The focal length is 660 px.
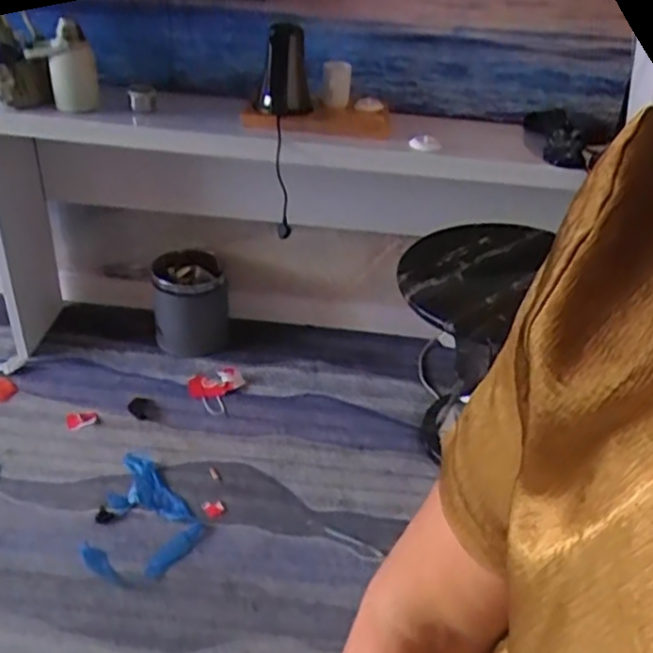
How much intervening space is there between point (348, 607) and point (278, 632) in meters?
0.149

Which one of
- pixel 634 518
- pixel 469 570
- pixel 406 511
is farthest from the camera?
pixel 406 511

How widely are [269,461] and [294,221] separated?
651 mm

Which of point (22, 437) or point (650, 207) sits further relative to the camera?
point (22, 437)

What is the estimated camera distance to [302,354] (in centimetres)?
213.3

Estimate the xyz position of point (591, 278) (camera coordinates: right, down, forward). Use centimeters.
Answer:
(9.2, -1.7, 23.0)

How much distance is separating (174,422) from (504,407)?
5.357 ft

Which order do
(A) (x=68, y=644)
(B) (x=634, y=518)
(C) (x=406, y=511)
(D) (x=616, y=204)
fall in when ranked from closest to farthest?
(B) (x=634, y=518) < (D) (x=616, y=204) < (A) (x=68, y=644) < (C) (x=406, y=511)

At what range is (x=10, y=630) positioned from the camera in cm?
131.2

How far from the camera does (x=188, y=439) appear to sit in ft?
5.871

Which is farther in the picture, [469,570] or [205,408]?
[205,408]

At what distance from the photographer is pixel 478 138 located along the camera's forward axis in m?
1.775

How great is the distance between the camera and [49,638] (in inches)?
51.43

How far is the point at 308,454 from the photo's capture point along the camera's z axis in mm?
1754

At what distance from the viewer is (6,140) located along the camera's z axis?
156.7 centimetres

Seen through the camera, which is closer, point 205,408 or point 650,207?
point 650,207

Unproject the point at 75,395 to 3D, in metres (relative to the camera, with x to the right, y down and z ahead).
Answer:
(-0.711, 0.196, 1.875)

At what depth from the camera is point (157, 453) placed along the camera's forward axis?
68.69 inches

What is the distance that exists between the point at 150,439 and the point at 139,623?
0.542 metres

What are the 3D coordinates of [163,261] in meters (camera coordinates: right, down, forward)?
(-0.504, -0.202, 2.042)

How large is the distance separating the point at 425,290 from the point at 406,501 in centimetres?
52.4

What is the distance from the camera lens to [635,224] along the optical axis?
8.95 inches

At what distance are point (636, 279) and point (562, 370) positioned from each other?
4.0 centimetres
